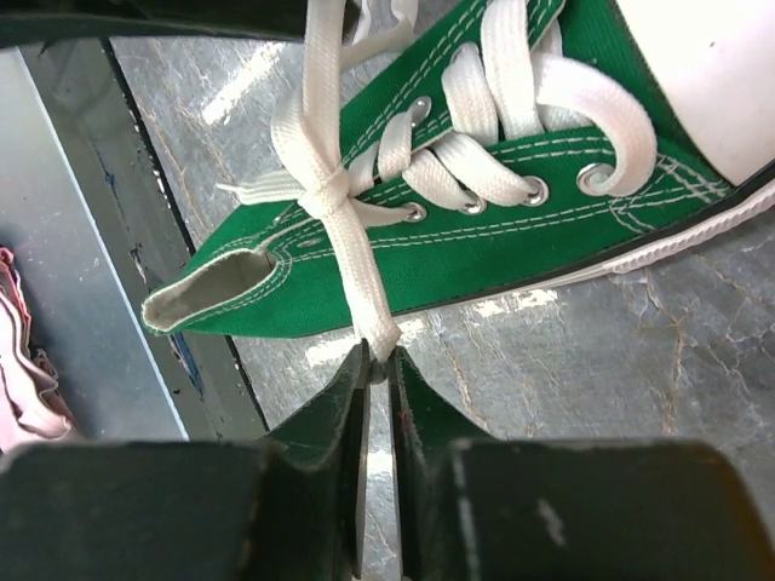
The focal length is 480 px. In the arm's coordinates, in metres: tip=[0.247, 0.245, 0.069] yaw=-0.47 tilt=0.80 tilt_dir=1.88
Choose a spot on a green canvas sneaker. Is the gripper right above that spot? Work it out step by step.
Green canvas sneaker: at (547, 142)
Where the gripper would land: (466, 303)
Error right in the image ≈ 0.043 m
Error up in the image ≈ 0.065 m
Image right, in the arm's axes = (cos(yaw), sin(yaw)) = (cos(-0.47), sin(-0.47)) = (0.892, -0.453)
Image up, in the arm's axes = (-sin(yaw), cos(yaw)) = (0.453, 0.892)
Move = error right × image right + error up × image up = 0.043 × (0.892, -0.453) + 0.065 × (0.453, 0.892) = (0.068, 0.039) m
Target = tip + move = (0.247, 0.245) + (0.068, 0.039) = (0.315, 0.284) m
Distance to move = √(0.068² + 0.039²) = 0.078 m
Lined up (within 0.02 m)? 0.078 ≥ 0.02, so no
